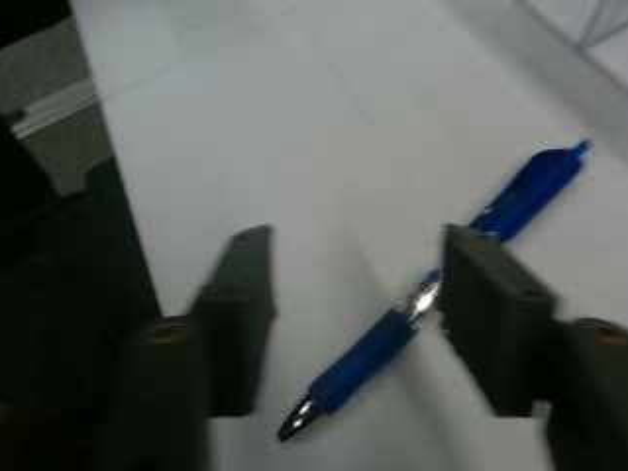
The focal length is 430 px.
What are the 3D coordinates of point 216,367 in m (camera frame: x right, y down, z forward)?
(-0.017, 0.023, 0.074)

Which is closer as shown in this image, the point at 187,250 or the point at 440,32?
the point at 187,250

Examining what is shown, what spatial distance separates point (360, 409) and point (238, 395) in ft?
0.244

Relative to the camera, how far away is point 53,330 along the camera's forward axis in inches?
8.08

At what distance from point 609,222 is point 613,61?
0.242 ft

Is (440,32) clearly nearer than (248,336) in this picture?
No

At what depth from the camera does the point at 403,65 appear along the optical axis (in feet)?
0.622

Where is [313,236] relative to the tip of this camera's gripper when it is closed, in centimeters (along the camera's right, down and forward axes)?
(-1.1, -0.6, 5.2)

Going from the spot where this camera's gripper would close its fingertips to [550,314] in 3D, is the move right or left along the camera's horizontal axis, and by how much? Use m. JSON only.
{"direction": "right", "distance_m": 0.028}

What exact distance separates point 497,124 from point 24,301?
241mm

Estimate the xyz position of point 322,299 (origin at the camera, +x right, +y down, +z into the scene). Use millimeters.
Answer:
(3, 23, 154)

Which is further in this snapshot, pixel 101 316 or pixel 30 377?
pixel 101 316

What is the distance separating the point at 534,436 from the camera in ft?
0.413

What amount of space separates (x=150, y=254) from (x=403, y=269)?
10.0 centimetres

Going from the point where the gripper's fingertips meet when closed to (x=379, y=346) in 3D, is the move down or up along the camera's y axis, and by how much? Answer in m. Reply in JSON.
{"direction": "down", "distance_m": 0.028}

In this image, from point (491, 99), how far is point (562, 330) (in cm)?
13.3

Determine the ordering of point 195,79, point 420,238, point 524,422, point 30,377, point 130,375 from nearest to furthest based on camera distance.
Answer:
point 130,375 → point 524,422 → point 420,238 → point 30,377 → point 195,79

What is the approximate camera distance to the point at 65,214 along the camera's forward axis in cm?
28.8

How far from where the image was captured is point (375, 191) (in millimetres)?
168

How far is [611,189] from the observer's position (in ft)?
0.497

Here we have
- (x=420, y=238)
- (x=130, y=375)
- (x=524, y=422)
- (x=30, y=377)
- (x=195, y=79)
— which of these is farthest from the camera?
(x=195, y=79)

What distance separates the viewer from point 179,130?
0.197 metres

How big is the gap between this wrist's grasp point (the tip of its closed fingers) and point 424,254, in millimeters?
52

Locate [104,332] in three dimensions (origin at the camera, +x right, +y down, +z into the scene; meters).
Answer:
(-0.106, 0.049, 0.217)

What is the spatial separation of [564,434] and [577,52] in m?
0.173

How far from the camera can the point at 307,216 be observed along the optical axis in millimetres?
168

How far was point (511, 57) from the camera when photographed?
18.2 centimetres
